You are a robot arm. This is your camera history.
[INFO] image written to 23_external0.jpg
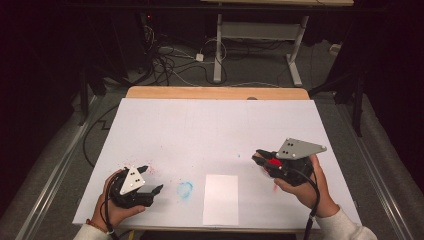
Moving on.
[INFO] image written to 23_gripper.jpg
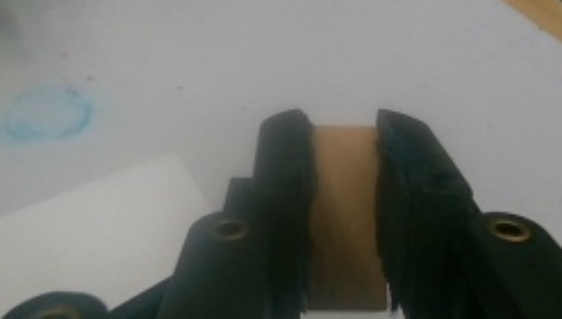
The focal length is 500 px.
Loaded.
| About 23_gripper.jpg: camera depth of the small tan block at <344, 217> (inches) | 3.8 |
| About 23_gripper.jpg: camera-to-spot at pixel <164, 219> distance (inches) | 10.4 |
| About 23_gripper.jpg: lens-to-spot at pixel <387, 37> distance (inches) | 15.1 |
